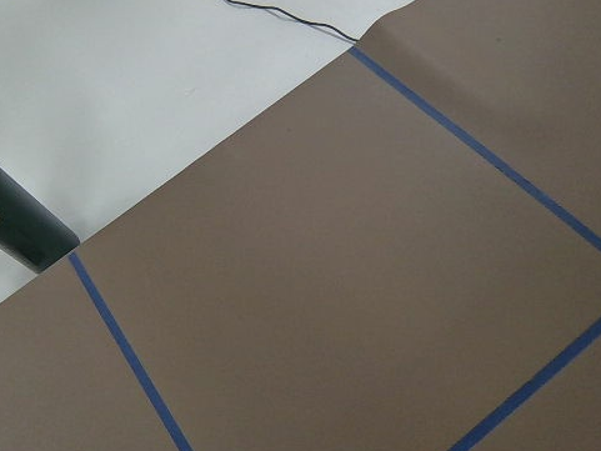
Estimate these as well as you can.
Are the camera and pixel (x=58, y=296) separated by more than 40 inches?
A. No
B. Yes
A.
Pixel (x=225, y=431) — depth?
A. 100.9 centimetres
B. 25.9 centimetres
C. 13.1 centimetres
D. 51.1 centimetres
D.
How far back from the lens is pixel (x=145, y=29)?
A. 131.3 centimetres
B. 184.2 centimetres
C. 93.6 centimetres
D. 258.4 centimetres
C.
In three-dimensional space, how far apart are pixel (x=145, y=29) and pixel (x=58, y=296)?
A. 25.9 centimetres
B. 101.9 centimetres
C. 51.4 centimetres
C.
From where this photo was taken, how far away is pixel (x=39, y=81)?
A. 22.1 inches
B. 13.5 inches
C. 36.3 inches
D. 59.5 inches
C.
